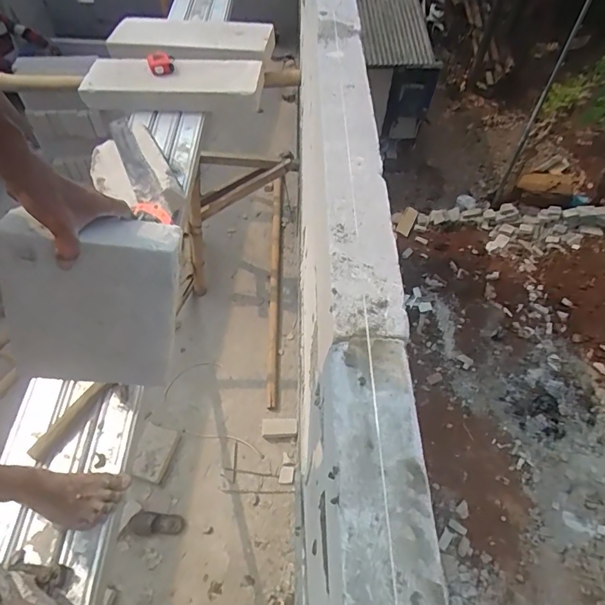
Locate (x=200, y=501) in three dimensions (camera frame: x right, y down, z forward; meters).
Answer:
(-0.577, 1.128, 2.544)

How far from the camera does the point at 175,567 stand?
7.827 feet

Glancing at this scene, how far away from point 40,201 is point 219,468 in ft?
7.982

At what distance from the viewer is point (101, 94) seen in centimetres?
155.9

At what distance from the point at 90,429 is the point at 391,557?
2.616 feet

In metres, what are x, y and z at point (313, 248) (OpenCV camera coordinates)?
(0.027, -0.126, 1.060)

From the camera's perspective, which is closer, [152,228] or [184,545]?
[152,228]

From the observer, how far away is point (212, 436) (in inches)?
109.09

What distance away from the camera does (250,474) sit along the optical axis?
261.5cm

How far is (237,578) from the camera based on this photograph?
91.68 inches

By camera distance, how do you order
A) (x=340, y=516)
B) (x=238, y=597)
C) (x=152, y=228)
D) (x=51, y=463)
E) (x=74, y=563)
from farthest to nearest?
(x=238, y=597), (x=51, y=463), (x=74, y=563), (x=152, y=228), (x=340, y=516)

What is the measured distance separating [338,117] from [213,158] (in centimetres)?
215.9

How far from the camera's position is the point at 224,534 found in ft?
8.014

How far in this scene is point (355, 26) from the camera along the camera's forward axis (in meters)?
0.798

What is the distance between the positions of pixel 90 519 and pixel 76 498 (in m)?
0.044

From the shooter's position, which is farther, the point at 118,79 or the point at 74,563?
the point at 118,79

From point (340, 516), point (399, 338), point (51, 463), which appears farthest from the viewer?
point (51, 463)

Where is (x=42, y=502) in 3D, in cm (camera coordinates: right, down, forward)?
(-46.9, 36.0, 81.0)

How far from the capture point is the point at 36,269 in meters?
0.520

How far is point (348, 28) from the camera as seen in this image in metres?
0.811

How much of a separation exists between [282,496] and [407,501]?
2.380 m

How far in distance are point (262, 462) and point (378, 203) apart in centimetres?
239.5

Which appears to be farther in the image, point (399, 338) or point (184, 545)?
point (184, 545)
